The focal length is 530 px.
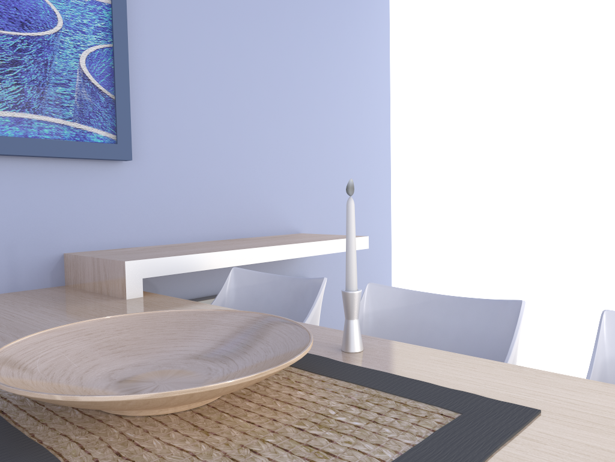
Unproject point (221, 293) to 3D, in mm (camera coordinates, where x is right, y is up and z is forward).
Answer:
(-298, -216, 1853)

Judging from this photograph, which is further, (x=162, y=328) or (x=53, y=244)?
(x=53, y=244)

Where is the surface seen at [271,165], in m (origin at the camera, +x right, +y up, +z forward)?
(-0.19, 0.34, 2.77)

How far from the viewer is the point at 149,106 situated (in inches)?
88.4

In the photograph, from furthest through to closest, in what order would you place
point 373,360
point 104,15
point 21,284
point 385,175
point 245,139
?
point 385,175, point 245,139, point 104,15, point 21,284, point 373,360

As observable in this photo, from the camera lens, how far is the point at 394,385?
863 millimetres

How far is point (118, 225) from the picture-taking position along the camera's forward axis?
2159mm

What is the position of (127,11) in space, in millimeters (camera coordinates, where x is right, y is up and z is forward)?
(-731, 892, 2163)

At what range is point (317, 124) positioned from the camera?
302cm

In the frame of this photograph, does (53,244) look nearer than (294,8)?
Yes

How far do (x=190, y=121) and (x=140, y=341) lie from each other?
157 centimetres

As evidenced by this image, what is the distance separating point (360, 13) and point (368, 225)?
4.30 ft

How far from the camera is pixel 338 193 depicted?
10.4 feet

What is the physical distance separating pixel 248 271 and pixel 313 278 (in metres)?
0.30

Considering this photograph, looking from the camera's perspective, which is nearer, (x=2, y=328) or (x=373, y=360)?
(x=373, y=360)

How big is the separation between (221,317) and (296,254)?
3.92 ft

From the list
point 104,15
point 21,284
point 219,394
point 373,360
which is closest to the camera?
point 219,394

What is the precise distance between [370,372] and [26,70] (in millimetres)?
1605

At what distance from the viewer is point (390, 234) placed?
3588 millimetres

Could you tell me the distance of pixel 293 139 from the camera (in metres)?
2.88

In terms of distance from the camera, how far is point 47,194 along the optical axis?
6.41 ft

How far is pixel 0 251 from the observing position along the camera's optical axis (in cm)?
184

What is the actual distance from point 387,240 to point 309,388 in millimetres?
2761
